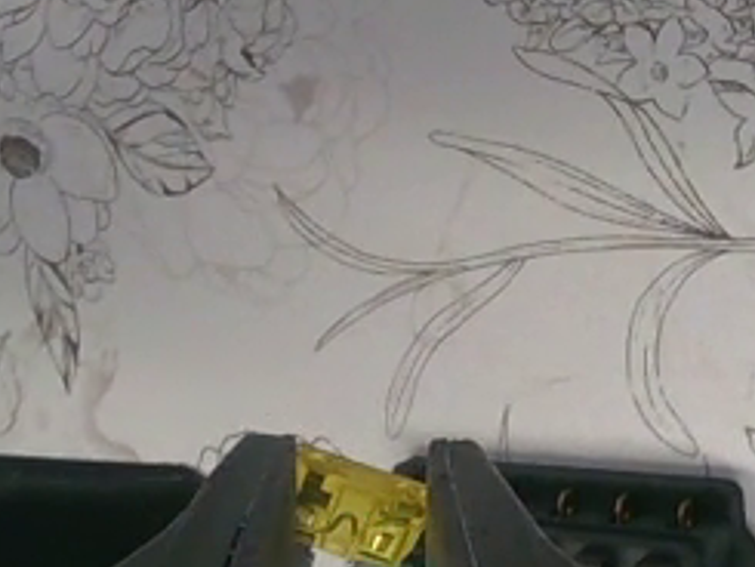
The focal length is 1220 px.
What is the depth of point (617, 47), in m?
0.28
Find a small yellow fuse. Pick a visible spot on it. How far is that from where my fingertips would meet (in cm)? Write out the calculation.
Where the fingertips would meet: pixel (326, 468), depth ≈ 14.9 cm
Small yellow fuse: pixel (359, 513), depth ≈ 15.5 cm
Ahead = object depth − fingertip depth = 15.5 − 14.9 = 0.6 cm
Right of the fingertips ≈ 0.4 cm
Down from the fingertips ≈ 0.7 cm
Distance = √(ahead² + right² + down²) = √(0.6² + 0.4² + 0.7²) = 1.0 cm
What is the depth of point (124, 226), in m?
0.39
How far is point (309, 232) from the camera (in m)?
0.34
